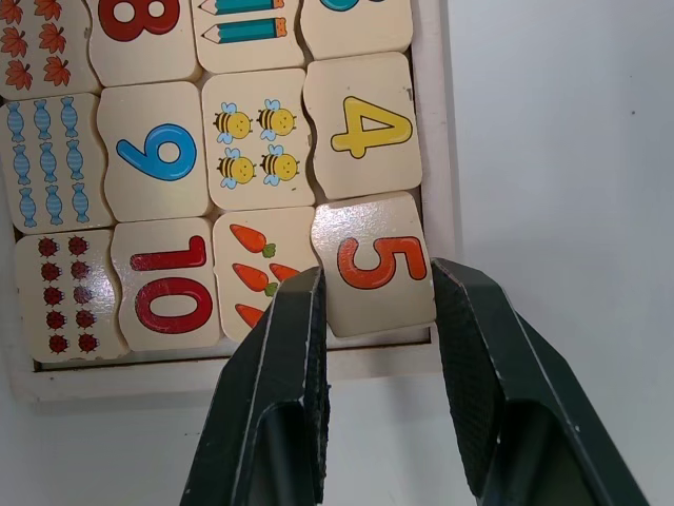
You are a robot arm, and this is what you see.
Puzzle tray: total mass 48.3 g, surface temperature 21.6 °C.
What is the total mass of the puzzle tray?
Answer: 48.3 g
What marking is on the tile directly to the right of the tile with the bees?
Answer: It has a yellow number 4 with a dark outline.
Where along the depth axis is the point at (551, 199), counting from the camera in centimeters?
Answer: 11.3 centimetres
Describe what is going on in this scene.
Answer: A shallow, light-colored tray on a pale surface holds rows of cream puzzle tiles, some with colorful numbers and others with small pictures such as bees, candies and leaves. Two dark gripper fingers reach in from the bottom, on either side of a tile in the tray's corner.
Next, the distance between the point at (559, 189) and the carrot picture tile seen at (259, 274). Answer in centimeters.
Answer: 8.5 centimetres
